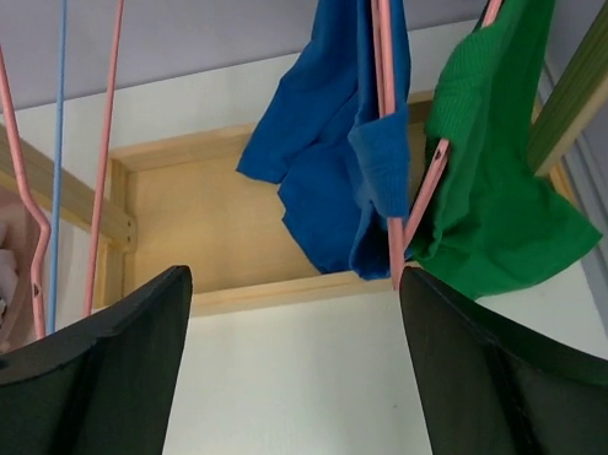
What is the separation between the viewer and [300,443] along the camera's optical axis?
0.53 metres

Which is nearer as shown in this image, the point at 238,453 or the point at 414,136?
the point at 238,453

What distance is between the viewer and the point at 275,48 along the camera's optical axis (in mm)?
720

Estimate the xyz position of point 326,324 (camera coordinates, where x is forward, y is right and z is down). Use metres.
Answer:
(0.574, 0.026, 0.115)

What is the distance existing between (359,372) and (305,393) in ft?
0.21

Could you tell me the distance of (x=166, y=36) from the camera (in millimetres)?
669

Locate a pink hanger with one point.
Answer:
[387,102]

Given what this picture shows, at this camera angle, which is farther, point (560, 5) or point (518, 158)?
point (560, 5)

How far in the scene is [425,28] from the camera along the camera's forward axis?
71.3cm

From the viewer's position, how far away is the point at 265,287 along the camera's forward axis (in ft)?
1.80

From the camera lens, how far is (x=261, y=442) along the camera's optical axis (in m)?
0.54

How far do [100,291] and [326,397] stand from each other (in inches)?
11.63

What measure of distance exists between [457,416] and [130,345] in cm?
6.8

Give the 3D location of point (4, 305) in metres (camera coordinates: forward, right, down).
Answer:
(0.596, -0.376, 0.099)

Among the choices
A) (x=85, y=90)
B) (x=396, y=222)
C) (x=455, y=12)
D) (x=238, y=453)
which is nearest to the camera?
(x=396, y=222)

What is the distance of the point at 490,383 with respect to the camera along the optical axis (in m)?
0.08

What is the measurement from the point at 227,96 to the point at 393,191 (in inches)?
22.01

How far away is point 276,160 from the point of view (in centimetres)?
63.2
